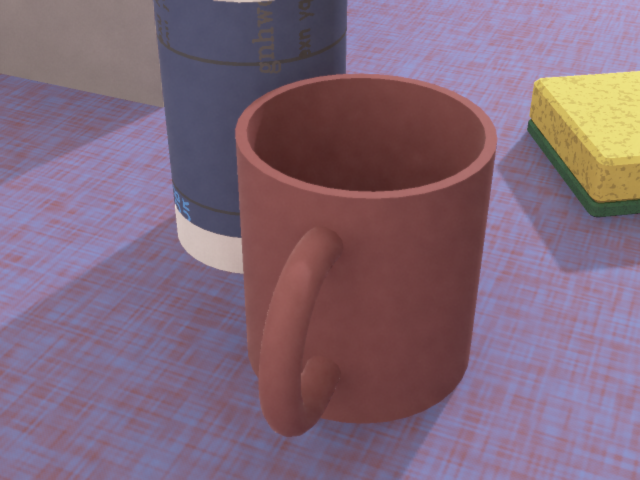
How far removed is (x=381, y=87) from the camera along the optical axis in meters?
0.271

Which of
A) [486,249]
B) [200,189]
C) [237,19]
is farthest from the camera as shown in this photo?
[486,249]

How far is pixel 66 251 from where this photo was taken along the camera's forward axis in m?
0.326

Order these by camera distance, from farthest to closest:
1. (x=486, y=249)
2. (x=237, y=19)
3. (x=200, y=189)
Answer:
(x=486, y=249), (x=200, y=189), (x=237, y=19)

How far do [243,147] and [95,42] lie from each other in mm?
208

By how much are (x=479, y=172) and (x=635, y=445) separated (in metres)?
0.091

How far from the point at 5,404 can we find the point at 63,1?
0.700 ft

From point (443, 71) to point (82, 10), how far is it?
0.570ft

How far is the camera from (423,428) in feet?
0.843

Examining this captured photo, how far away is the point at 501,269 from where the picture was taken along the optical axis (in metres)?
0.318

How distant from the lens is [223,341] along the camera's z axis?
28.7cm

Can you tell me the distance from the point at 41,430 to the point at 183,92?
0.109 metres

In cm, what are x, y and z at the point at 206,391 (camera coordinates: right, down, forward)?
(-3.3, 4.5, 26.9)

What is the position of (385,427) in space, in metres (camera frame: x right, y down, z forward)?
(0.018, 0.053, 0.257)

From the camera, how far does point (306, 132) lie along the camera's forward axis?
0.903 ft

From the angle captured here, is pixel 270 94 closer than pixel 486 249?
Yes

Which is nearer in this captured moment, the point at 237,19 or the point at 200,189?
the point at 237,19

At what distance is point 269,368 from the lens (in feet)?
0.670

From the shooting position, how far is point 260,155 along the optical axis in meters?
0.262

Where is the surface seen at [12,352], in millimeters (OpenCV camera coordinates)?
(-95, 35, 282)

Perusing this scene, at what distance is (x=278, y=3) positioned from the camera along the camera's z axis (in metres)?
0.262

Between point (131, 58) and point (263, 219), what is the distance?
8.10 inches
